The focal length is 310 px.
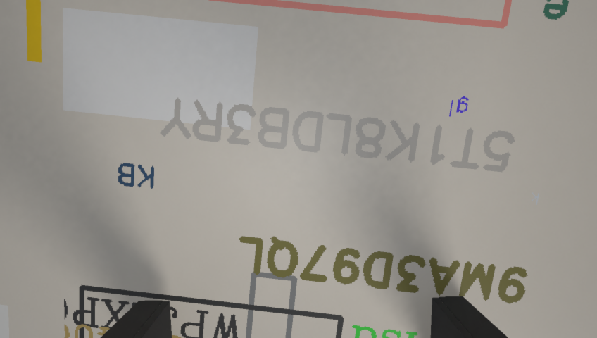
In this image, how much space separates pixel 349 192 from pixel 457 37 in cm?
5.1

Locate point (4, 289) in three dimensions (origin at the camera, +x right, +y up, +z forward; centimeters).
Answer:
(-9.3, -3.8, 9.9)

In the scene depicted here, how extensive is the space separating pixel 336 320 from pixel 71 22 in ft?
0.38

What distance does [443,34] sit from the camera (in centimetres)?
8.4

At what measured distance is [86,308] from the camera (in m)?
0.10

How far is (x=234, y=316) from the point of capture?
3.84 inches

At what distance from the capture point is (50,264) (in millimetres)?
97

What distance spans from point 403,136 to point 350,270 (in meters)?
0.04

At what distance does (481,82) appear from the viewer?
85 millimetres

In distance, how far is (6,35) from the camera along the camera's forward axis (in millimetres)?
88

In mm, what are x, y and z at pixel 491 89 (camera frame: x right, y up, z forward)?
(52, 22, 85)

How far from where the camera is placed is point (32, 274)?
0.322 ft

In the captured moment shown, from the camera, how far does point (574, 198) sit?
0.09 metres

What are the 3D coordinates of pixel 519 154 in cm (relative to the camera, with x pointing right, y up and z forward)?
(6.2, 0.4, 8.7)

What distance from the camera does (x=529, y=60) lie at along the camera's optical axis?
0.08 metres
